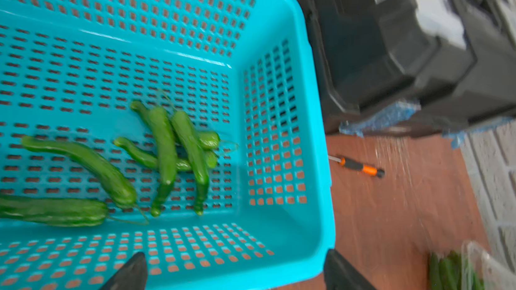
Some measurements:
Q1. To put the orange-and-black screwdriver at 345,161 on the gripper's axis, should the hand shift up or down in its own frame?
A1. Move the gripper down.

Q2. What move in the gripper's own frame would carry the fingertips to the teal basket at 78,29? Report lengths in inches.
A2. It's 6.8 in left, 3.2 in up and 7.3 in forward.

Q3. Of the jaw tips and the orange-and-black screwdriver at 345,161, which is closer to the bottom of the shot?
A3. The jaw tips are closer to the bottom edge than the orange-and-black screwdriver at 345,161.

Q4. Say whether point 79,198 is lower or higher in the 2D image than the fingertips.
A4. In the 2D image, point 79,198 appears higher than the fingertips.

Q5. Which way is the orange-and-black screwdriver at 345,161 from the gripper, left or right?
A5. Easy: right.

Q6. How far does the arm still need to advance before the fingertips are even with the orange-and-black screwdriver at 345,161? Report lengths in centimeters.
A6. Roughly 22.2 cm ahead of the tips.

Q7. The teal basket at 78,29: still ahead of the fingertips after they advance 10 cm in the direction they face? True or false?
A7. true

